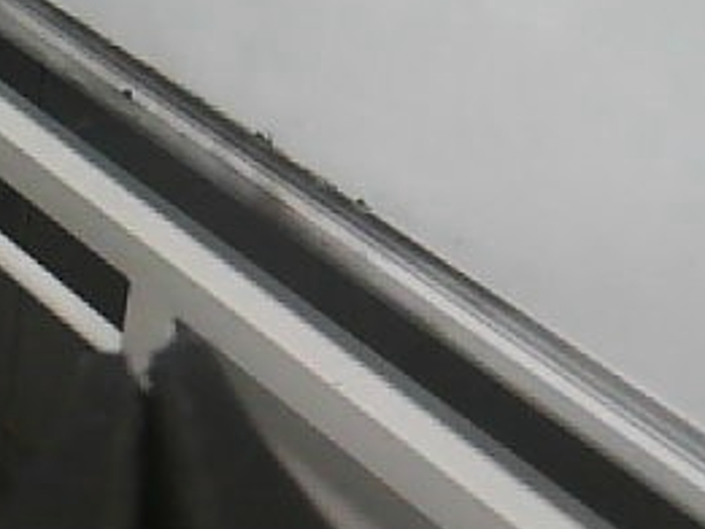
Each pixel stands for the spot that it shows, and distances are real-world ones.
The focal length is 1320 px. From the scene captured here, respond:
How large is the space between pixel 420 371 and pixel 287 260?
4.6 cm

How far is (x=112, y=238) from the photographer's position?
40.9 centimetres

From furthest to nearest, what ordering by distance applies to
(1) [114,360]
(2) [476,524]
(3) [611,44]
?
(2) [476,524], (3) [611,44], (1) [114,360]

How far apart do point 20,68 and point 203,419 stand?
34.1 centimetres

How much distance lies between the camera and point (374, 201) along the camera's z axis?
13.36 inches

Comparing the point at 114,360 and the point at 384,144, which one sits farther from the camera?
the point at 384,144

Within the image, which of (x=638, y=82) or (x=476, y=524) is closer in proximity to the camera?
(x=638, y=82)

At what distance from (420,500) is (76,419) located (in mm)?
272

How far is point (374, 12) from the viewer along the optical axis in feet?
1.03

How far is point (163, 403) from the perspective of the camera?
0.331 feet

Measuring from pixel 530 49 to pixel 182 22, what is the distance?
0.11 metres

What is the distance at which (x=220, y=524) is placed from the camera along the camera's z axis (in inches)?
3.36

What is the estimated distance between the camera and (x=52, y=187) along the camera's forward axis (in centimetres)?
41.9

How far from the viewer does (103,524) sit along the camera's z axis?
0.277 feet

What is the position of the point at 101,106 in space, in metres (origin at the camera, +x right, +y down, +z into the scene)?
(-0.075, -0.047, 0.390)

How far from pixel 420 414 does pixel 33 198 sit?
0.15 metres

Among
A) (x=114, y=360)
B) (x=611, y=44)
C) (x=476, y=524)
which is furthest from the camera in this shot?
(x=476, y=524)

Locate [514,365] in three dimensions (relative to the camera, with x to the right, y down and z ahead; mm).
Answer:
(37, 23, 328)

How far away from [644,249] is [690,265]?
0.40 inches

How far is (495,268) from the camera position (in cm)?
32.7

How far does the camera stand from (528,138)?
305mm

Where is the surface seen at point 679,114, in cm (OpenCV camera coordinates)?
(6.6, -3.1, 28.1)

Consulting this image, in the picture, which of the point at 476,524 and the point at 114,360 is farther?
the point at 476,524
